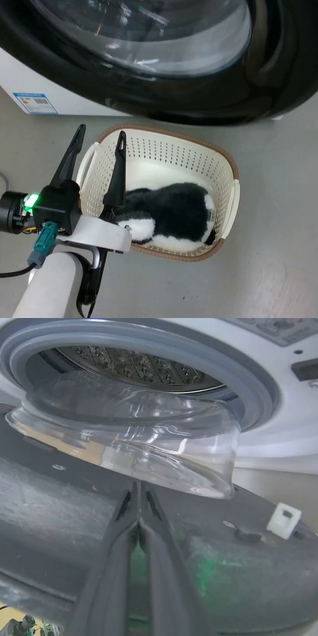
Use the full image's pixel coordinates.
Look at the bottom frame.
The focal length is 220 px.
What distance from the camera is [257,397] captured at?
0.202 m

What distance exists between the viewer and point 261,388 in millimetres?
186

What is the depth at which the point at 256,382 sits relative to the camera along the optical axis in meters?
0.179

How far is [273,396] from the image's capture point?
19.8cm
